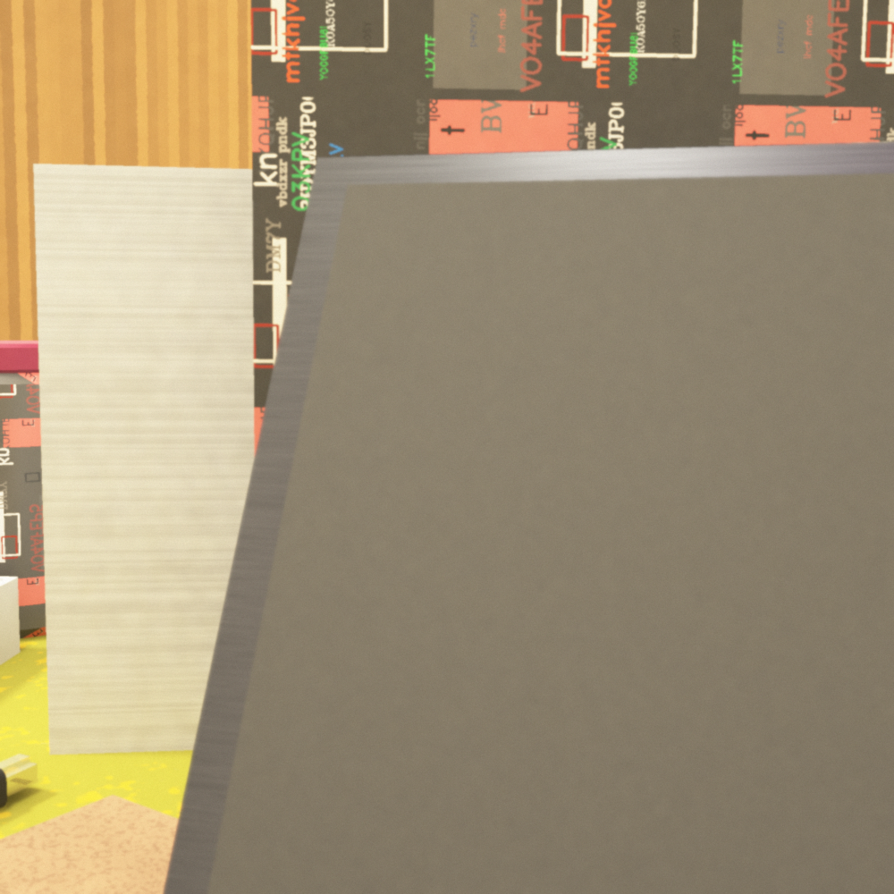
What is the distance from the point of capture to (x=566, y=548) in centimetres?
22.5

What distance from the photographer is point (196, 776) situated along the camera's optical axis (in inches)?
8.84

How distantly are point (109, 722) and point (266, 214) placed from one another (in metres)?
0.210

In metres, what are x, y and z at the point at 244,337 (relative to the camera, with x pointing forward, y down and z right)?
(0.441, -0.041, -0.075)

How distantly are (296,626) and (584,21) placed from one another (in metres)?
0.221

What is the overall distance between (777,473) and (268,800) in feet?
0.369

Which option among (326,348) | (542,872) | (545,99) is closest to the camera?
(542,872)

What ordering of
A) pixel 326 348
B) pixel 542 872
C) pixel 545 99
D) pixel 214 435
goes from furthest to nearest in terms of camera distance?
pixel 214 435
pixel 545 99
pixel 326 348
pixel 542 872

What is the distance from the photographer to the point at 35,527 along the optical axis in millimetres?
602

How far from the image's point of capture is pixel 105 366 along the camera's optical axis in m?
0.436

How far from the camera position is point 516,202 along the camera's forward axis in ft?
0.849

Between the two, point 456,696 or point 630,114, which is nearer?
point 456,696

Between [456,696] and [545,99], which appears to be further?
[545,99]

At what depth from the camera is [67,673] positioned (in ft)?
1.465

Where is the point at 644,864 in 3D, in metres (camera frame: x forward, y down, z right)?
(0.200, 0.071, 0.033)

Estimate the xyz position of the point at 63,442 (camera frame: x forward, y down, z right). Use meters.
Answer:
(0.437, -0.001, -0.142)

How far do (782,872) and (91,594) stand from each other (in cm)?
31.3

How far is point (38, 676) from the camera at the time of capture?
0.546 m

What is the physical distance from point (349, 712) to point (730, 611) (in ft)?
0.240

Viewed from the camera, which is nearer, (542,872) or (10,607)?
(542,872)

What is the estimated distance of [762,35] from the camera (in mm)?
363

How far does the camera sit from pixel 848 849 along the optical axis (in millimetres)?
194

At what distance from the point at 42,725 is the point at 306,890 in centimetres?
30.6
